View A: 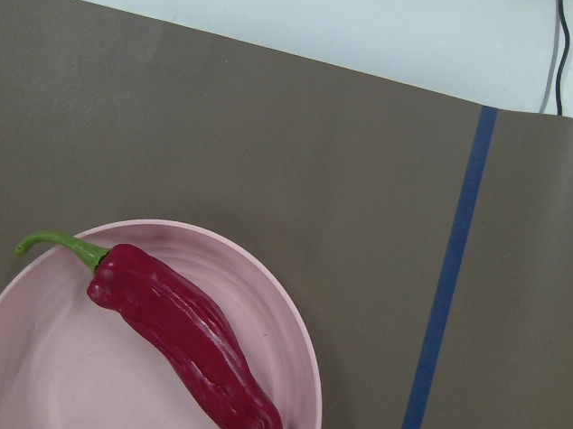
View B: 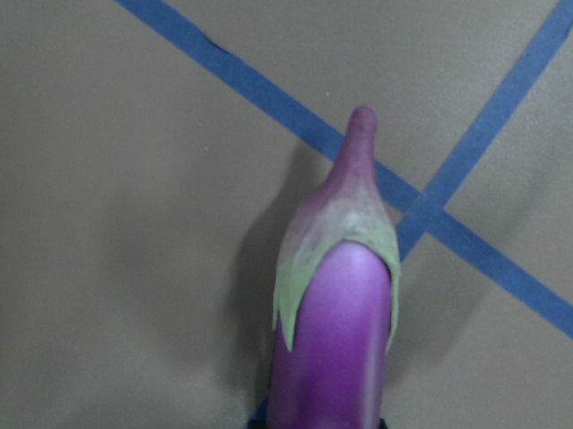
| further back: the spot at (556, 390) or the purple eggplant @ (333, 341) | The spot at (556, 390) |
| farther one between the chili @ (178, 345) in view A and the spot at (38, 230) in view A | The spot at (38, 230) in view A |
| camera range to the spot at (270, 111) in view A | 281mm |
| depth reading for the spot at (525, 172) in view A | 262mm |
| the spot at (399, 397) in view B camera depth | 158mm |
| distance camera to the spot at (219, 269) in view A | 248mm |
